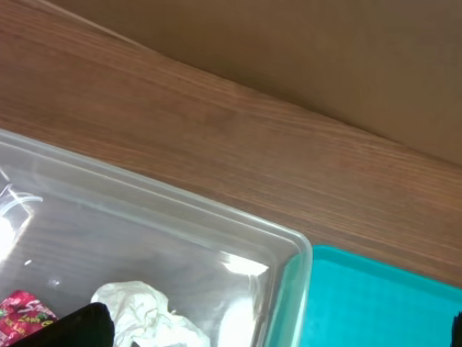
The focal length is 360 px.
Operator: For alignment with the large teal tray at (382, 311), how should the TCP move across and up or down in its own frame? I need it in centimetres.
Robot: right 11.8, down 23.8
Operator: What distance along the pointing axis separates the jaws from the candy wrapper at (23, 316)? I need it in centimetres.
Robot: 15.7
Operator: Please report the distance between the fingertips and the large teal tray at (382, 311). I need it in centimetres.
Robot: 36.7
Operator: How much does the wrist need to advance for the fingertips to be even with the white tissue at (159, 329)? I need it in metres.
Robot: 0.163
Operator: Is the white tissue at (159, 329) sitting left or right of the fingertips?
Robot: left
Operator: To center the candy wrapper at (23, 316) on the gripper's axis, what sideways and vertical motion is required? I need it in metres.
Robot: left 0.225, down 0.154
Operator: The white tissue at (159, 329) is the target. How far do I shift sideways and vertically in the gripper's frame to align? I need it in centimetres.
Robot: left 11.1, down 17.5
